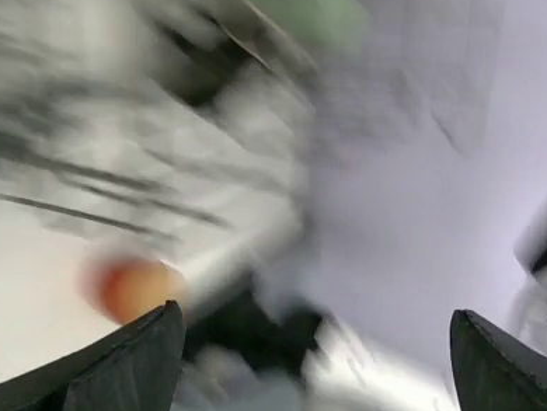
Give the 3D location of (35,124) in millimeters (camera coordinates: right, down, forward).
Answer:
(-165, -56, 409)

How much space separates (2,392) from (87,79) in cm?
38.3

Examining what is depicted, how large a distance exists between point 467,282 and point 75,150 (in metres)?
0.600

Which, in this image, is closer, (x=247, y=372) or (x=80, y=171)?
(x=80, y=171)

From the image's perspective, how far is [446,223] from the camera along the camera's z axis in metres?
0.802

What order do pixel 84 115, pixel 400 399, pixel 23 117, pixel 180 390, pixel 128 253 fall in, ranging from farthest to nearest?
1. pixel 180 390
2. pixel 400 399
3. pixel 128 253
4. pixel 84 115
5. pixel 23 117

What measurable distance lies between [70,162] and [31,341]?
14.3cm

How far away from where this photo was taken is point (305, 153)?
81.0 cm

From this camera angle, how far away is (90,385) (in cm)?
9.7

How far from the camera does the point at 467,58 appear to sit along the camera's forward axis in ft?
2.387

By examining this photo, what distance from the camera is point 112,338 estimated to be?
120mm

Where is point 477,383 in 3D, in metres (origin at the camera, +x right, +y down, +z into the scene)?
(0.045, 0.039, 0.115)

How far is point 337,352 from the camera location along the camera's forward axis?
59.8 cm

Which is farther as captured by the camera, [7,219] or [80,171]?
[80,171]

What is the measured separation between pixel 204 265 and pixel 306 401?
21.17 inches

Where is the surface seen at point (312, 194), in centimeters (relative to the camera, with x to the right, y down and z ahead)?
(6.2, -1.7, 86.3)

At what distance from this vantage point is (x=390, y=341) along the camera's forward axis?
2.984 ft

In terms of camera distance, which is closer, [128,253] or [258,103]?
[128,253]

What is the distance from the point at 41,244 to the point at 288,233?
0.428 m

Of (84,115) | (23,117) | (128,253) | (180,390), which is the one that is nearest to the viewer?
(23,117)

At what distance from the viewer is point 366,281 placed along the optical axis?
90.2 centimetres

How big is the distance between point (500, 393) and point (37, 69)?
0.388 meters

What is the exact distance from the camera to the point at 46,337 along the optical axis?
1.496 ft
